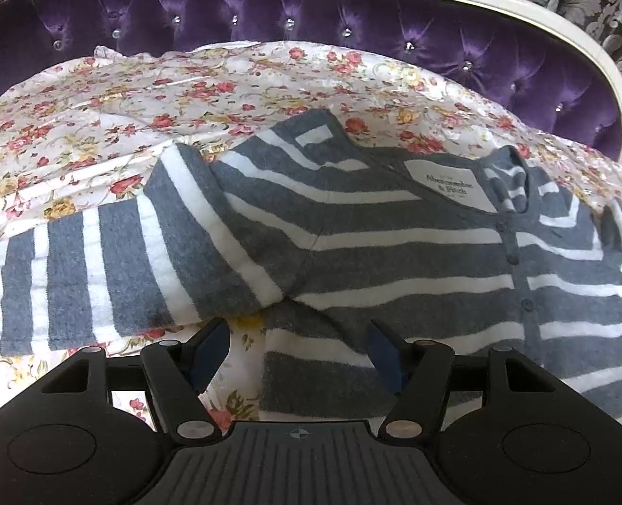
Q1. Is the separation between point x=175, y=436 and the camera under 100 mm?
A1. Yes

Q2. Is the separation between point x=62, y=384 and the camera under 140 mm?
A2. Yes

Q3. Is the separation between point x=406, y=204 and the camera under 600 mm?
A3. Yes

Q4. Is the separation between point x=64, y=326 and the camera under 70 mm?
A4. No

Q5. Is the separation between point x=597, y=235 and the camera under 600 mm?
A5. Yes

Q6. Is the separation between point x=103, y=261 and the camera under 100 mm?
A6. No

